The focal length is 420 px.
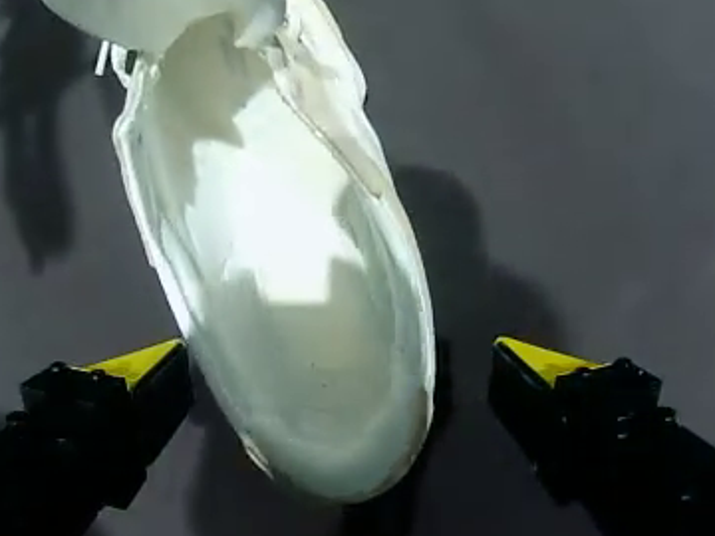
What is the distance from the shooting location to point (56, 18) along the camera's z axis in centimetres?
22.0

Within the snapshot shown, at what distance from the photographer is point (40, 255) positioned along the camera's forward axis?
0.211 metres

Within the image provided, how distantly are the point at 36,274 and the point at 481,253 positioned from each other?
0.266 m

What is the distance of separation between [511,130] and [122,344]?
0.828ft

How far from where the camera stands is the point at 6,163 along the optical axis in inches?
8.40

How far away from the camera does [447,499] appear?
209 millimetres

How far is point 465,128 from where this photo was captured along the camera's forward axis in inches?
8.65

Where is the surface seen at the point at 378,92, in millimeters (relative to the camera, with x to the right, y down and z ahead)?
(12, -97, 219)

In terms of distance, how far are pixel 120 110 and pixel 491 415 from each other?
280 millimetres

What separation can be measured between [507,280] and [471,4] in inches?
6.86

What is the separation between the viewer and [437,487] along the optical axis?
8.24 inches

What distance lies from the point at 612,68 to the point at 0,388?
1.552ft

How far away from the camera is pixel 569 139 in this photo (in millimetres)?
220

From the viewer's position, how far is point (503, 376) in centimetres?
10.5

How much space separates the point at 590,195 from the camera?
0.219 m

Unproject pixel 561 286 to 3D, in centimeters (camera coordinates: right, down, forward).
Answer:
(11.3, 1.4, 21.6)

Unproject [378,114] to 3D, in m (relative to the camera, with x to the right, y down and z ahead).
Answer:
(0.012, -0.083, 0.218)

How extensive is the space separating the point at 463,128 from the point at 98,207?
217 mm
